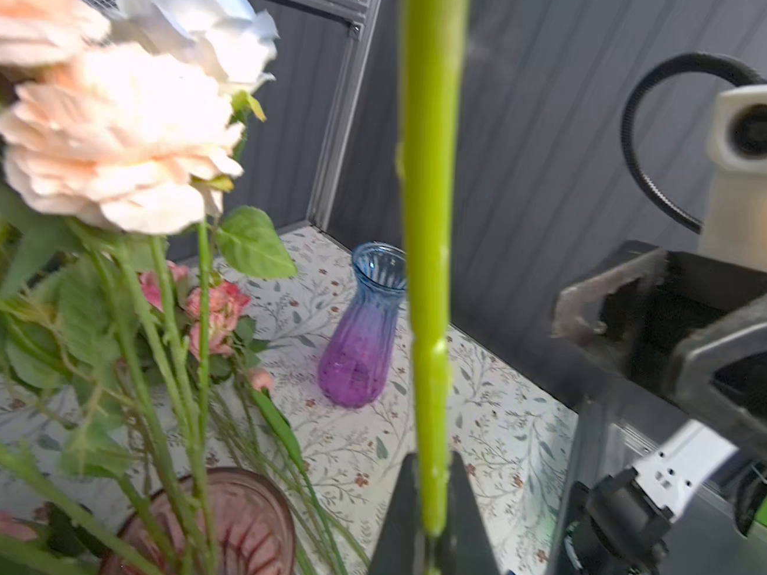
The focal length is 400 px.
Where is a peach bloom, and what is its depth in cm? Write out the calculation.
Pixel: (118, 128)
Edge pixels: (97, 226), (142, 48)
Span in the image = √((142 − 97)² + (226 − 48)²) = 184 px
Real span ≈ 6.2 cm
Depth = focal length × real span / span in the image = 400 × 6.2 / 184 = 13.5 cm
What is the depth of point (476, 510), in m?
0.074
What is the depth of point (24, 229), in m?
0.158
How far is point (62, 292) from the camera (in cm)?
17.6
